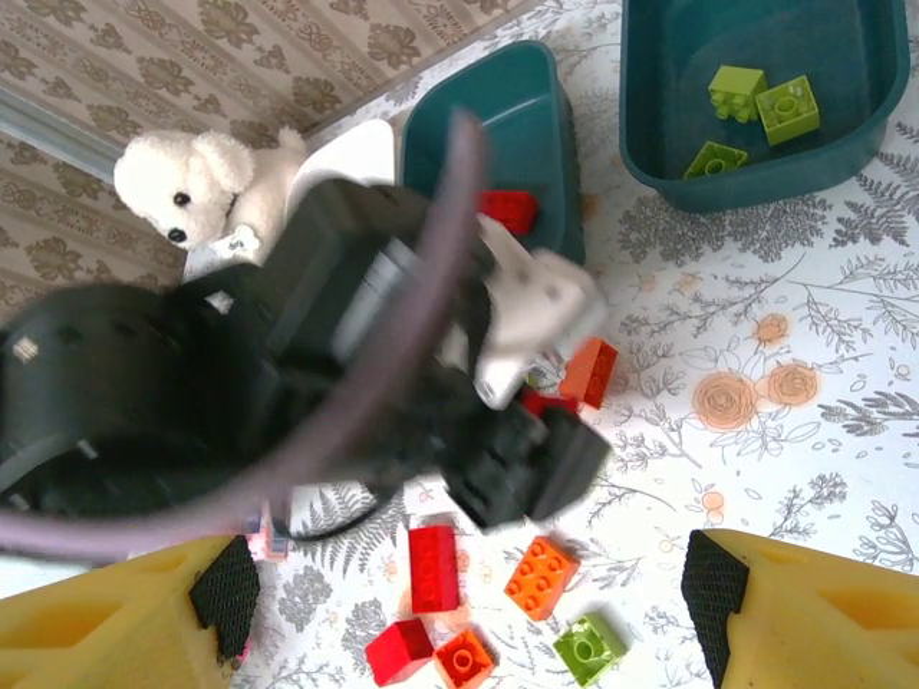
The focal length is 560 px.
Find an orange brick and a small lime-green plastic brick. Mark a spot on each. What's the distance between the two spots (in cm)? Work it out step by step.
Orange brick: at (547, 567), depth ≈ 38.2 cm
Small lime-green plastic brick: at (790, 111), depth ≈ 37.4 cm
Offset in the image plane ≈ 35.0 cm
Depth offset = 38.2 - 37.4 = 0.8 cm
Total distance = √(offset in the image plane² + depth offset²) = √(35.0² + 0.8²) = 35.0 cm
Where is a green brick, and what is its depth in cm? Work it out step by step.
Pixel: (592, 649)
Opposite edges: (567, 667), (611, 630)
Size in pixels = √((611 - 567)² + (667 - 630)²) = 57 px
True size ≈ 3.7 cm
Depth = focal length × true size / size in pixels = 560 × 3.7 / 57 = 36.4 cm
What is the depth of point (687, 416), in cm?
38.1
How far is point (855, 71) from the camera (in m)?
0.38
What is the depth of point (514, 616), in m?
0.41
